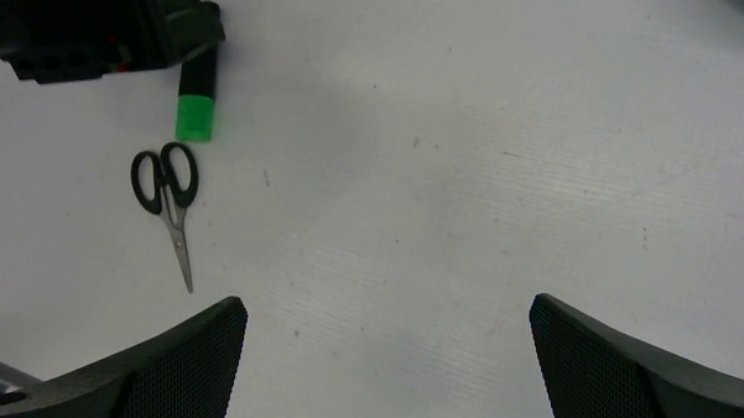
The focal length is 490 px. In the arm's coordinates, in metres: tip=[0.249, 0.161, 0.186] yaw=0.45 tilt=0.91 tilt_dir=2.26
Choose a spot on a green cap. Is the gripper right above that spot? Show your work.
Green cap: at (197, 109)
Going straight down, the gripper lands at: (467, 265)
Offset right in the picture ≈ -0.196 m
Offset up in the picture ≈ 0.112 m
Picture right, in the arm's axes = (cos(yaw), sin(yaw)) = (cos(0.45), sin(0.45)) = (0.900, 0.435)
Picture up, in the arm's axes = (-sin(yaw), cos(yaw)) = (-0.435, 0.900)
Move = offset right × picture right + offset up × picture up = -0.196 × (0.900, 0.435) + 0.112 × (-0.435, 0.900) = (-0.225, 0.016) m
Goal = tip + move = (0.249, 0.161) + (-0.225, 0.016) = (0.024, 0.177) m
Distance to move = √((-0.225)² + 0.016²) = 0.226 m
Lined up (within 0.02 m)? 0.226 ≥ 0.02, so no
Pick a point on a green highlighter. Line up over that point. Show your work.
Green highlighter: at (199, 72)
Going straight down, the gripper lands at: (467, 265)
Offset right in the picture ≈ -0.195 m
Offset up in the picture ≈ 0.140 m
Picture right, in the arm's axes = (cos(yaw), sin(yaw)) = (cos(0.45), sin(0.45)) = (0.900, 0.435)
Picture up, in the arm's axes = (-sin(yaw), cos(yaw)) = (-0.435, 0.900)
Move = offset right × picture right + offset up × picture up = -0.195 × (0.900, 0.435) + 0.140 × (-0.435, 0.900) = (-0.236, 0.041) m
Goal = tip + move = (0.249, 0.161) + (-0.236, 0.041) = (0.013, 0.202) m
Distance to move = √((-0.236)² + 0.041²) = 0.240 m
Lined up to begin with (within 0.02 m)? 0.240 ≥ 0.02, so no
